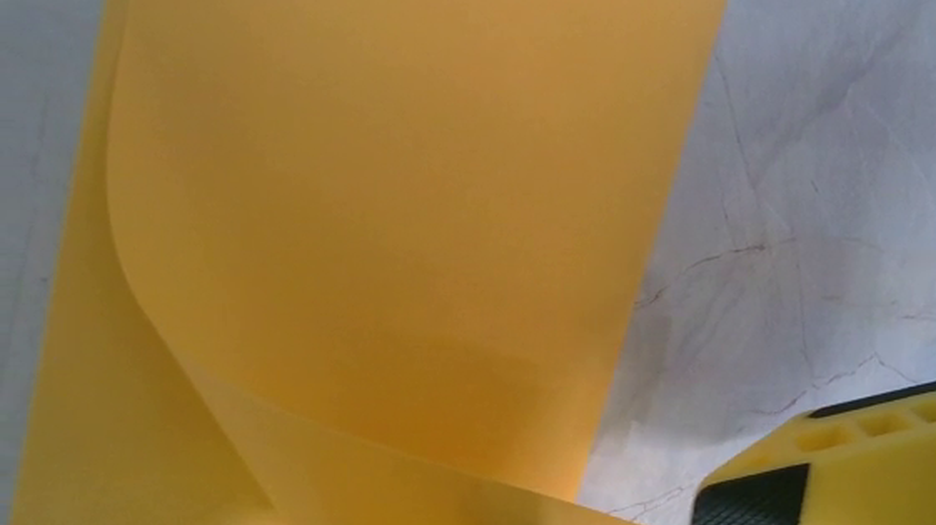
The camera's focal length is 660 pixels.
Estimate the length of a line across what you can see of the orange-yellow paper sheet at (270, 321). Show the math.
Real size ≈ 9.5 cm
Opposite edges: (52, 305), (617, 347)
Size in the image = √((617 - 52)² + (347 - 305)²) = 567 px
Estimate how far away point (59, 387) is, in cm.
7.9
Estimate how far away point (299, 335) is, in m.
0.095
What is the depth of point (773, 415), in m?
0.182
